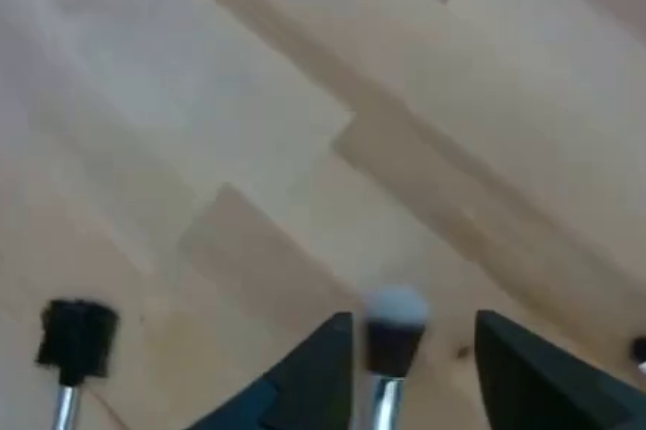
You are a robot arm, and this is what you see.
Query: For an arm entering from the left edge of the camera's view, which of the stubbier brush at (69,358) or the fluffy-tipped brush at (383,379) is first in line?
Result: the stubbier brush
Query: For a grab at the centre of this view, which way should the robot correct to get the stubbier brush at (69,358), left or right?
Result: left
